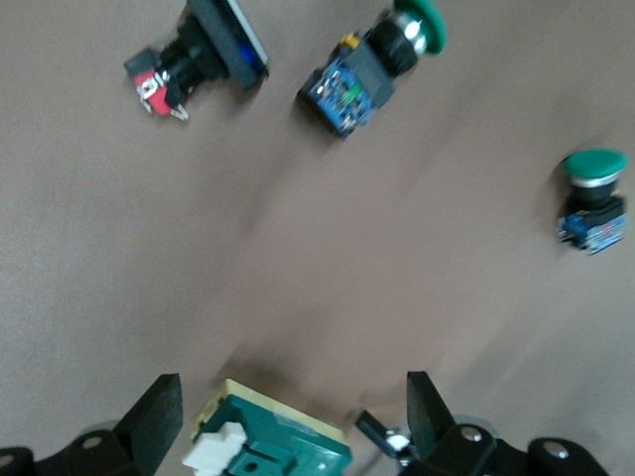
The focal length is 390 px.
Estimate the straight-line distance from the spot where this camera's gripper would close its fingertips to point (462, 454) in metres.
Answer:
0.083

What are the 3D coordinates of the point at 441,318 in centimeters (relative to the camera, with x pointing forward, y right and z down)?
(31.6, 10.0, 6.5)

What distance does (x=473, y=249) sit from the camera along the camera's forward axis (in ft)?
0.985

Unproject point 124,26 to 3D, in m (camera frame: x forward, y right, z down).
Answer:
(0.185, -0.095, -0.104)

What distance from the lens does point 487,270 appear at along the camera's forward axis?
1.025 feet

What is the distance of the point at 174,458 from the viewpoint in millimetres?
285

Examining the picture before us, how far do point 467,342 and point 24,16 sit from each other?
0.364 metres

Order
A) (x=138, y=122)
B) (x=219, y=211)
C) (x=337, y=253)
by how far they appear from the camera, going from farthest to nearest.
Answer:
(x=337, y=253) → (x=219, y=211) → (x=138, y=122)

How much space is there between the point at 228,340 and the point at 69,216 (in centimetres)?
12.4

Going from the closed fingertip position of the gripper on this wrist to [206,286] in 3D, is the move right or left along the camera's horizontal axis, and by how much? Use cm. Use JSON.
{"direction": "left", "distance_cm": 6.1}

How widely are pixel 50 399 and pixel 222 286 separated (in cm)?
12.9

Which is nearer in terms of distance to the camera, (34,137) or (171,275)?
(34,137)

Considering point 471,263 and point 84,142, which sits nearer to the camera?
point 84,142

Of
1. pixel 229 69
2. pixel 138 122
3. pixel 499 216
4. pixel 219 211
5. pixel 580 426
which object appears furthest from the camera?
pixel 580 426

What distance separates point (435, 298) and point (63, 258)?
0.256 metres

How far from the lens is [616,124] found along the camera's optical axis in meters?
0.301

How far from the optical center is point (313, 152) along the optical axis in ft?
0.771

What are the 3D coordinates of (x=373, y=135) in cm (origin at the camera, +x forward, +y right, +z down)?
(24.3, 3.4, -6.6)

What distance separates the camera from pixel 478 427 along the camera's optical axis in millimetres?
105

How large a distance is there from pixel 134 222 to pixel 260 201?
0.073 m

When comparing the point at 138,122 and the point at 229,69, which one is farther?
the point at 138,122

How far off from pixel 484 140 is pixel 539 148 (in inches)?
2.02

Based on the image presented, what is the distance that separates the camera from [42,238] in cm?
20.7

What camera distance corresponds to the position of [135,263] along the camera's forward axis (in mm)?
227

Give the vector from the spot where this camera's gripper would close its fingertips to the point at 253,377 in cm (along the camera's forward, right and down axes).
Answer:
(11.7, -3.8, 4.1)

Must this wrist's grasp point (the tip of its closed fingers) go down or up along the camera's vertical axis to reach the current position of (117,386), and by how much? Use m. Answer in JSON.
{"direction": "down", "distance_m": 0.037}

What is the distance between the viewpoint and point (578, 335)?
0.381 m
